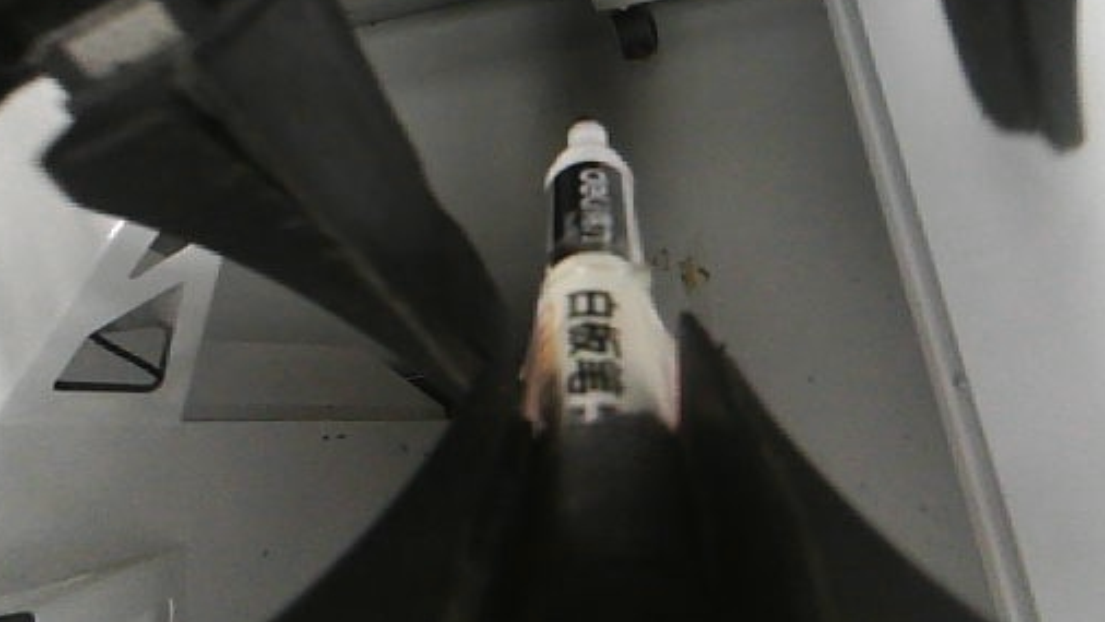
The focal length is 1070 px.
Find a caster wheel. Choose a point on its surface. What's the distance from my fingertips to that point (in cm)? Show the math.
Where the fingertips would meet: pixel (619, 446), depth: about 11.7 cm
Caster wheel: pixel (638, 36), depth: about 131.6 cm
Ahead = object depth - fingertip depth = 131.6 - 11.7 = 119.9 cm
Right of the fingertips: about 5.5 cm
Down from the fingertips: about -17.4 cm
Total distance = sqrt(ahead^2 + right^2 + down^2) = sqrt(119.9^2 + 5.5^2 + (-17.4)^2) = 121.3 cm
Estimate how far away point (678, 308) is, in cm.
118.8
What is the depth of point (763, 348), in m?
1.16
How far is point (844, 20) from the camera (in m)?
0.48
